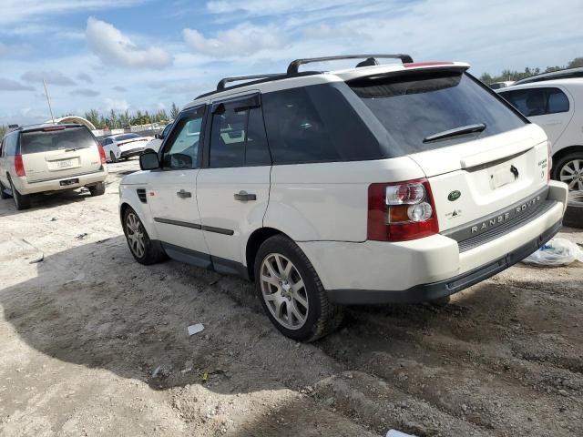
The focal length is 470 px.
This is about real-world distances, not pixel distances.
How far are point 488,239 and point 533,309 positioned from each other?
1.03 meters

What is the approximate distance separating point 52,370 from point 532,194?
3.78 m

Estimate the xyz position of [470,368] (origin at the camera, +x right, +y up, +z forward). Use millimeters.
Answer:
(1098, -919, 2869)

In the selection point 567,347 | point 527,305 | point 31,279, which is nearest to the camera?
point 567,347

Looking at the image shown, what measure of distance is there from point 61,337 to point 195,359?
147cm

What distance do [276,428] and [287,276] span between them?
1.05m

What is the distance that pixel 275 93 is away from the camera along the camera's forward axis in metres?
3.37

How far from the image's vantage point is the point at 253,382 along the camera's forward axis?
10.1ft

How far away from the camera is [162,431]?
2.75 meters

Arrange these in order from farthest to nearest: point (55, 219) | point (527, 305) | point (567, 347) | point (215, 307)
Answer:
point (55, 219), point (215, 307), point (527, 305), point (567, 347)

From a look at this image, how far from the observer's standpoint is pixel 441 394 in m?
2.66

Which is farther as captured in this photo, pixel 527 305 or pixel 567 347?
pixel 527 305

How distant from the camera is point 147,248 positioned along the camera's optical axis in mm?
5562

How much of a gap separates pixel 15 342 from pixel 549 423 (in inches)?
162

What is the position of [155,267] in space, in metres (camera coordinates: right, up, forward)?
(-1.66, -0.59, 5.70)

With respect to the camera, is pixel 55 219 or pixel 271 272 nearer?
pixel 271 272

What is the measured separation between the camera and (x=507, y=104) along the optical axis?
3.58 metres

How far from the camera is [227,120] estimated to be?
12.7 feet

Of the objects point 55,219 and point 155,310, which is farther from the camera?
point 55,219

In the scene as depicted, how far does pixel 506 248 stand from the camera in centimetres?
294

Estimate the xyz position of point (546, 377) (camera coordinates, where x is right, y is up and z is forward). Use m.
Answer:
(1.47, -0.92, 2.70)

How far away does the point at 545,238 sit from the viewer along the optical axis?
3.30 m

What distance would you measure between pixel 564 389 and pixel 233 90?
3.07 metres
